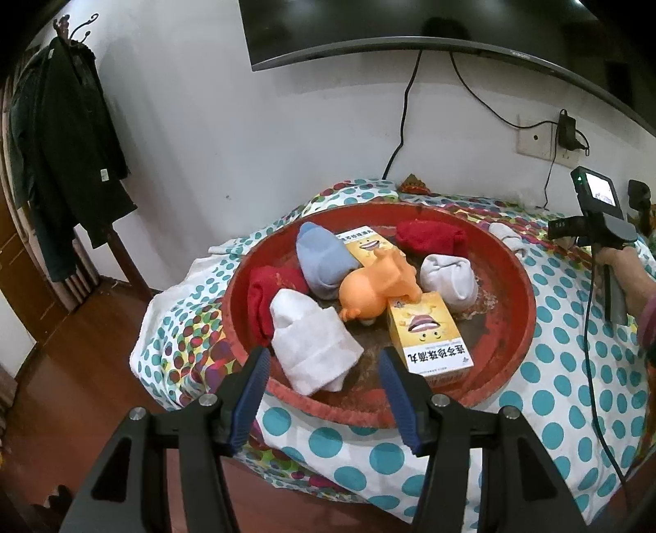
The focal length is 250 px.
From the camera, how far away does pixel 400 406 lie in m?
0.082

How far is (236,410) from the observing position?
0.238 feet

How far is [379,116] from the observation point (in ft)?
1.232

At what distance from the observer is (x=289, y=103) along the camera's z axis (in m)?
0.405

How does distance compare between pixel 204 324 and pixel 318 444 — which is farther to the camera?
pixel 204 324

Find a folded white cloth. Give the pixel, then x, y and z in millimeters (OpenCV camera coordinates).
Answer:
[311, 349], at (-7, 40, 151)

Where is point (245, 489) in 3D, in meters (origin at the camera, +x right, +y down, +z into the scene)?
(-0.219, 0.581, 0.506)

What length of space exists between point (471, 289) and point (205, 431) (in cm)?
20.4

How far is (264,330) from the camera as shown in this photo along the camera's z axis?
18.9 cm

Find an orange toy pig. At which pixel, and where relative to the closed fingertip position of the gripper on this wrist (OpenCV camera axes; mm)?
(377, 287), offset (41, -32, 59)

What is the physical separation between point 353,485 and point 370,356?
0.100 metres

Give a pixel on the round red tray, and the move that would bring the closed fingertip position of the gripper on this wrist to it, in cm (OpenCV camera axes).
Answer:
(520, 328), offset (15.6, 0.1, 2.2)

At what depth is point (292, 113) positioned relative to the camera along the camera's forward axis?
41.9 centimetres

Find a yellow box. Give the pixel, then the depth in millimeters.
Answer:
(426,340), 159 millimeters

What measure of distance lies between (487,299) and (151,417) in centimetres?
26.8

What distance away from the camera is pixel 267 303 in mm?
188

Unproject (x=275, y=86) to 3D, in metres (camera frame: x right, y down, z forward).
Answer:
(-0.097, -0.393, 0.385)

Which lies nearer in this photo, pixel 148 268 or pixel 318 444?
pixel 318 444

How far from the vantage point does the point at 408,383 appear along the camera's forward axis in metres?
0.084

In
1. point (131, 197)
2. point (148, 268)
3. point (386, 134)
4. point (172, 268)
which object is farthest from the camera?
point (148, 268)

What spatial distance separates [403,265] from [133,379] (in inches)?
46.70
